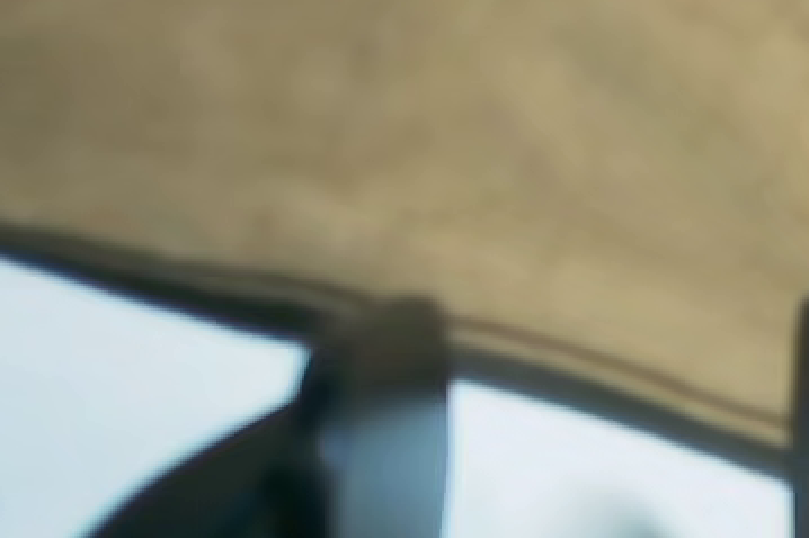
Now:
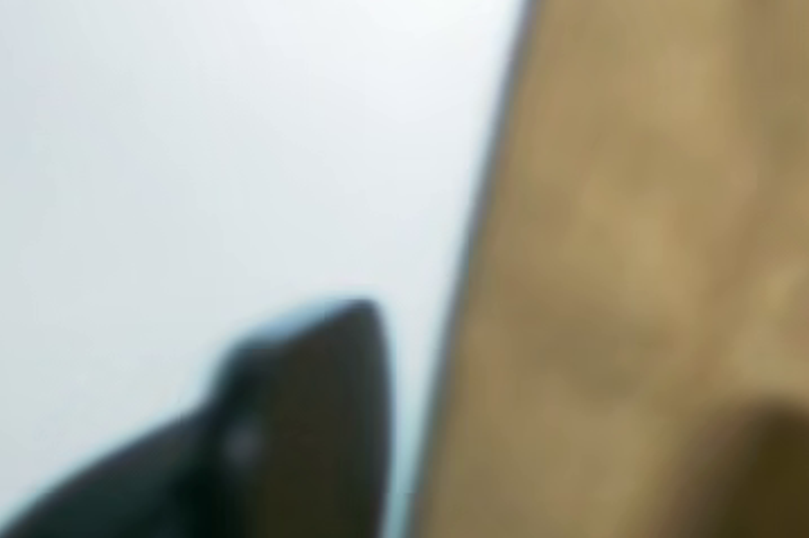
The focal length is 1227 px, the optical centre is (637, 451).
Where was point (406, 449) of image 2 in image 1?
out of view
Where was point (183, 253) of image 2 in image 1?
out of view
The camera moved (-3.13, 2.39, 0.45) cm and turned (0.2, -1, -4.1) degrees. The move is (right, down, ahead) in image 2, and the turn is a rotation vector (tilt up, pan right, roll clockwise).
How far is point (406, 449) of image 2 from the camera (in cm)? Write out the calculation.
In image 1: out of view, so can't triangulate
Depth ≈ 12.1 cm
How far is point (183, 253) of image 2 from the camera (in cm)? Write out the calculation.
In image 1: out of view, so can't triangulate
Depth ≈ 11.4 cm
